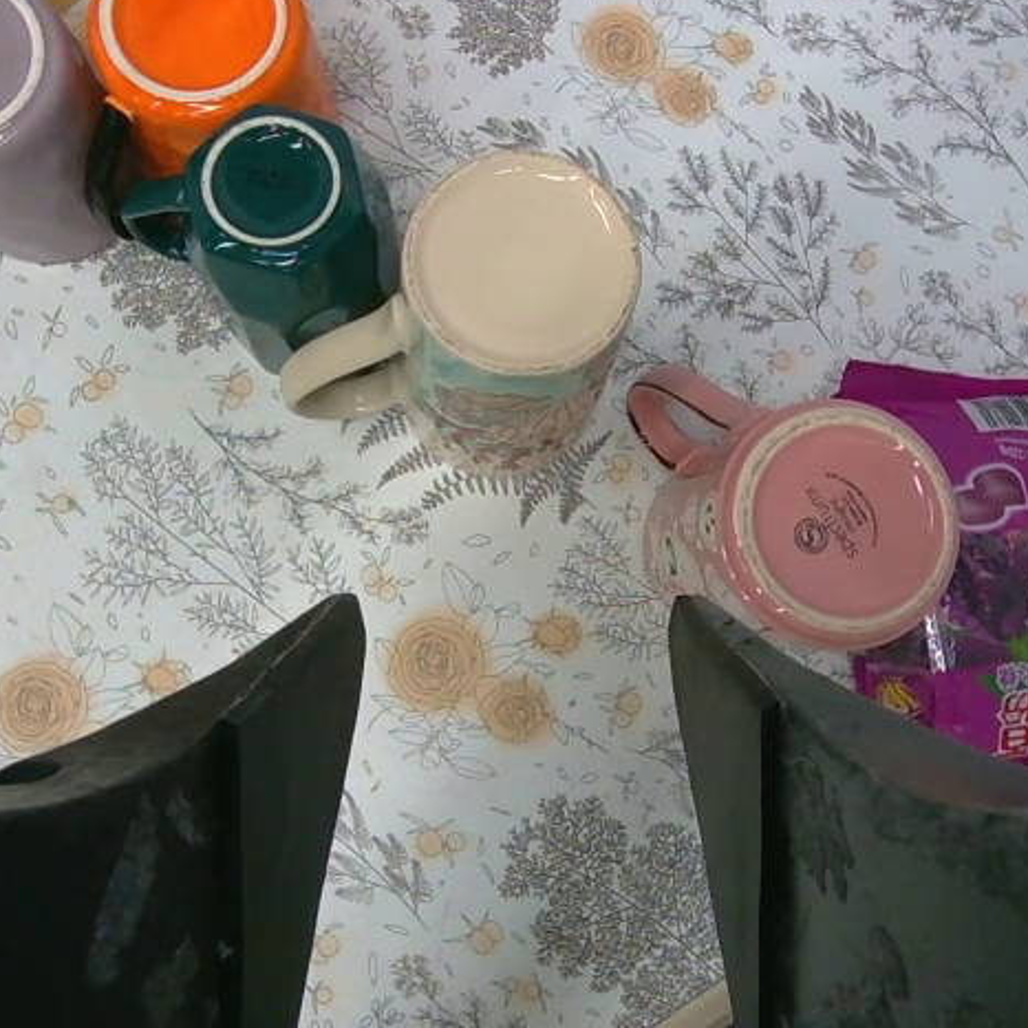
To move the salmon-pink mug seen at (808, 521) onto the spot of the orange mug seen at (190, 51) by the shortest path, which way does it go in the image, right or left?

left

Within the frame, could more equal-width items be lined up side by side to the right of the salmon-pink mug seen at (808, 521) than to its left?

no

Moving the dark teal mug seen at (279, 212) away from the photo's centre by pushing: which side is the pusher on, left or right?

right

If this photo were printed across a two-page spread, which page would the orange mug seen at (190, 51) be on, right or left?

left

